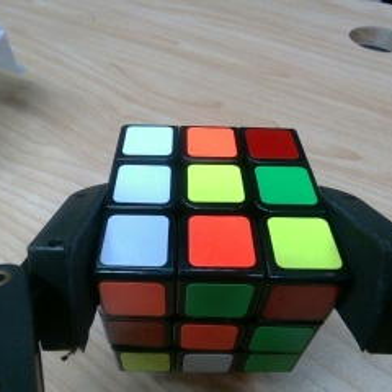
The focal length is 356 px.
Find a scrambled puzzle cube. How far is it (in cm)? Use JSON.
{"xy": [213, 245], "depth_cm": 7.0}
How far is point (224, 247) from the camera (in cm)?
7.0
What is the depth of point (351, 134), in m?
0.219
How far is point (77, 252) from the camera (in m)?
0.063
